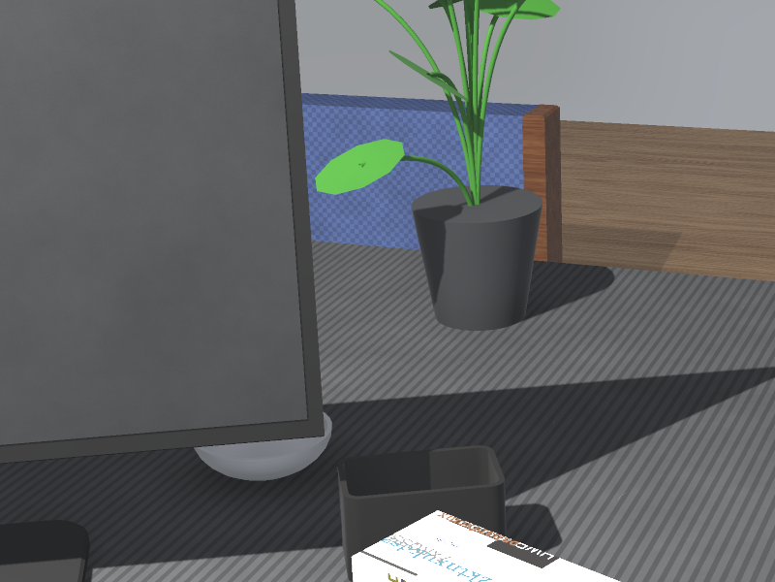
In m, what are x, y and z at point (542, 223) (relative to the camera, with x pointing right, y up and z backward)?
(0.227, 0.098, -2.445)

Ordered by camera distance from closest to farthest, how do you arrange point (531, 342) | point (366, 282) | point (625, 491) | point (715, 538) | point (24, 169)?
point (24, 169) < point (715, 538) < point (625, 491) < point (531, 342) < point (366, 282)

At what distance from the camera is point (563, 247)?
4.479m

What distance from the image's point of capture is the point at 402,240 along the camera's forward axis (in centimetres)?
322.7

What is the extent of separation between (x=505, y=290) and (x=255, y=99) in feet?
1.586

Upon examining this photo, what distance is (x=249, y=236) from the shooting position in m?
0.889

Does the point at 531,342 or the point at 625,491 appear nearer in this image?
the point at 625,491

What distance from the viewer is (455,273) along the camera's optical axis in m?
1.302

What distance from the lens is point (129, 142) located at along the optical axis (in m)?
0.866

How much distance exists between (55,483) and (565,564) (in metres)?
0.422

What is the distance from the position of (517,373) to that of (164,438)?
15.05 inches

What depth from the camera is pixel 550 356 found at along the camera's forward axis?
4.149ft

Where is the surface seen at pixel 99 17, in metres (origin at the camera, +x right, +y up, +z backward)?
(-0.145, 0.137, -0.844)

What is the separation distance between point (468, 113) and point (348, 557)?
45.4cm

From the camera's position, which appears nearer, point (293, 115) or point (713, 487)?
point (293, 115)

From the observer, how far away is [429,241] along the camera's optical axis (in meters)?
1.305

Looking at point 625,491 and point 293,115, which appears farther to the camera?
point 625,491

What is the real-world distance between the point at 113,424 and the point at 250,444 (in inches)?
8.76

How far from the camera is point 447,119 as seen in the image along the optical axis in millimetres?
3105

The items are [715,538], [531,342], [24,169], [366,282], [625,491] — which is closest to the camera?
[24,169]

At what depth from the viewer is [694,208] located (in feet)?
15.605

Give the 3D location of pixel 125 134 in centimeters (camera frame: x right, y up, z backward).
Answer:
(-13.5, 8.1, -86.4)

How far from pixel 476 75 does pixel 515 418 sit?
27.9 centimetres
